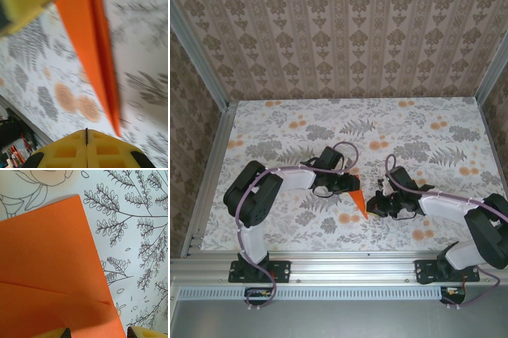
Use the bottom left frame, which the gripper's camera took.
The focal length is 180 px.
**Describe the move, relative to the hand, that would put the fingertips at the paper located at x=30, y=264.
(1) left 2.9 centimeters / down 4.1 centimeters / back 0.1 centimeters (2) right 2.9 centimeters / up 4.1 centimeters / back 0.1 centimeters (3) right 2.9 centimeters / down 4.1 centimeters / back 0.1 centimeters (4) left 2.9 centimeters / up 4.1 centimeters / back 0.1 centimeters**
4

